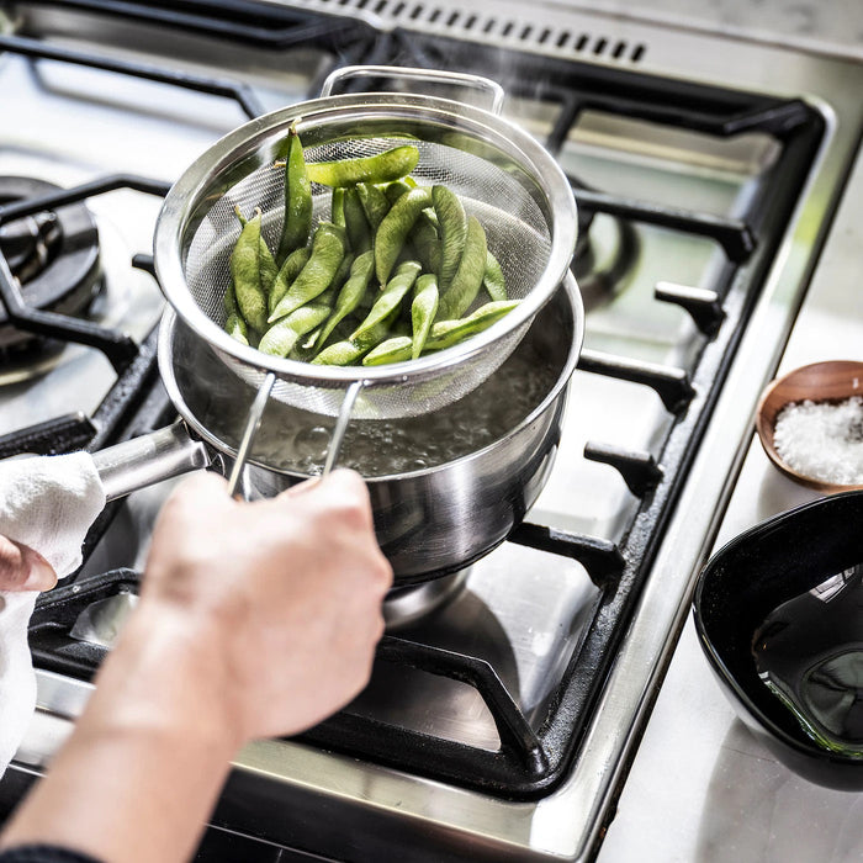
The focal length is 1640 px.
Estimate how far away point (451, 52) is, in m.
0.953
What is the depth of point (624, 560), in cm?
71.9
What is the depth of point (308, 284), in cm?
73.3
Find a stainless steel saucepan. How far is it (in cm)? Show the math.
Location: (401, 501)
Edge pixels: (98, 453), (556, 445)
Apparent size = √((556 − 98)² + (453 − 445)²) = 458 px
Physical size ≈ 19.3 cm
Distance from the camera = focal length × physical size ÷ apparent size = 1640 × 19.3 ÷ 458 = 69.1 cm
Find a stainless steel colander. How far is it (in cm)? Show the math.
Location: (365, 130)
Edge pixels: (154, 255), (572, 207)
Apparent size = √((572 − 154)² + (255 − 207)²) = 421 px
Physical size ≈ 18.8 cm
Distance from the camera = focal length × physical size ÷ apparent size = 1640 × 18.8 ÷ 421 = 73.2 cm
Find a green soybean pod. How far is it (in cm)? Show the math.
Location: (295, 199)
Edge pixels: (282, 260), (295, 123)
Apparent size = √((295 − 282)² + (260 − 123)²) = 138 px
Physical size ≈ 6.3 cm
Distance from the camera = focal length × physical size ÷ apparent size = 1640 × 6.3 ÷ 138 = 74.9 cm
